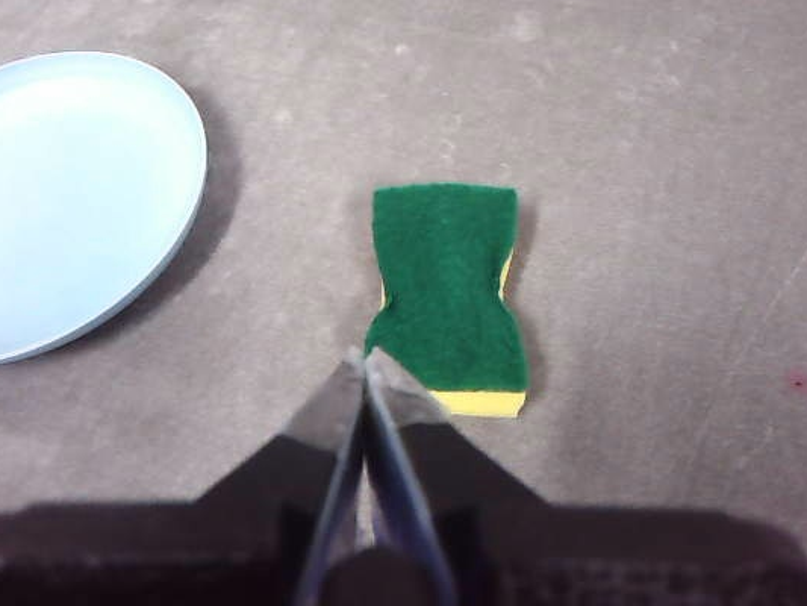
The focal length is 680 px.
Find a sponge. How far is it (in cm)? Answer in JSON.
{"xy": [442, 321], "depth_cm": 28.0}
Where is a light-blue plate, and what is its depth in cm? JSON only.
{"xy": [37, 196], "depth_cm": 37.6}
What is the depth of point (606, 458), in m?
0.277
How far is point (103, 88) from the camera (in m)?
0.401
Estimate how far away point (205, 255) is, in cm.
35.0
